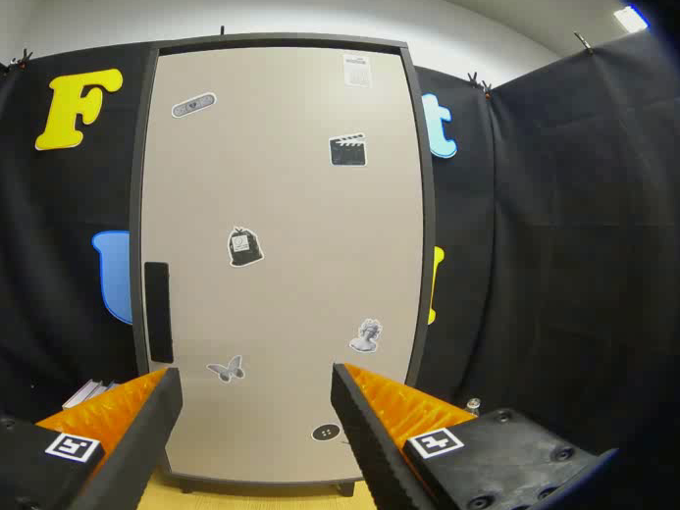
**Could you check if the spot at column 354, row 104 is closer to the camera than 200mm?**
Nope

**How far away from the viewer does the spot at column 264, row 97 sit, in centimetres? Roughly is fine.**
39cm

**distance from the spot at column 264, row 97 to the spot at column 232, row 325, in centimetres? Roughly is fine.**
37cm

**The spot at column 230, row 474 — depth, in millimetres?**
439mm

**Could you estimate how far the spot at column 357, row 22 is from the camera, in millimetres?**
1105mm

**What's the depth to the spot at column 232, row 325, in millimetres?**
411mm

